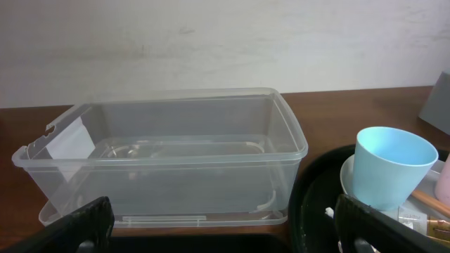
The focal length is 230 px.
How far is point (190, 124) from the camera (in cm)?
41.4
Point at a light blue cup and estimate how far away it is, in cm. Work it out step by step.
Position in the image: (396, 155)
Endpoints: (389, 210), (399, 129)
Span in the image = √((399 − 389)² + (210 − 129)²) = 82 px
Real span ≈ 10.1 cm
Distance from the camera = focal length × real span ÷ span in the image = 230 × 10.1 ÷ 82 = 28.3 cm
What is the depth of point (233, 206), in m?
0.280
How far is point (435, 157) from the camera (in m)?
0.236
